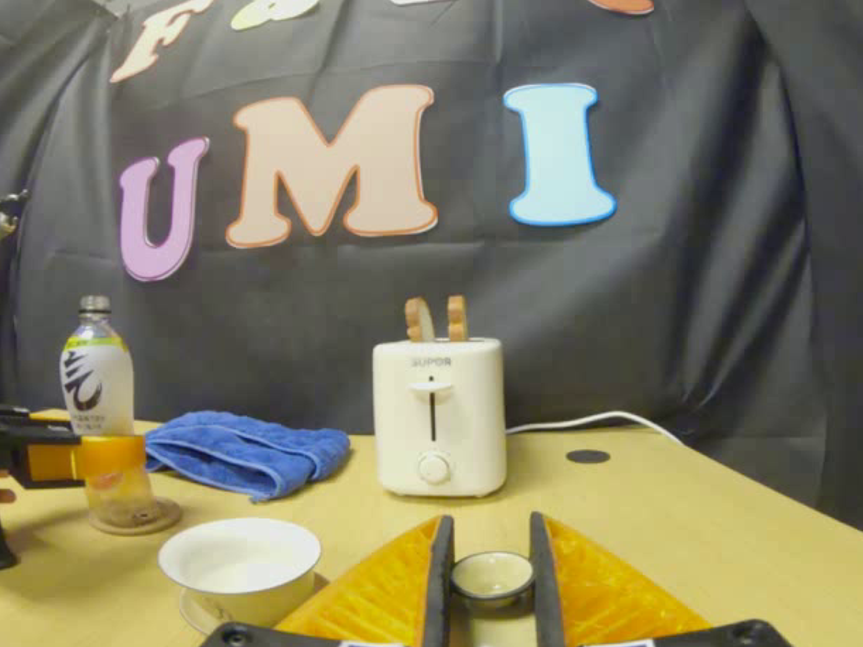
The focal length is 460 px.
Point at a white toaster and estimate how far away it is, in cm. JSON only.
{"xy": [435, 377], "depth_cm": 43.5}
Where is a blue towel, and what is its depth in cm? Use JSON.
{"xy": [229, 451], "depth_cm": 43.2}
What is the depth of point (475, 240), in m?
0.756
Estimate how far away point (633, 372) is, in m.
0.715
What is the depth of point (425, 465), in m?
0.426
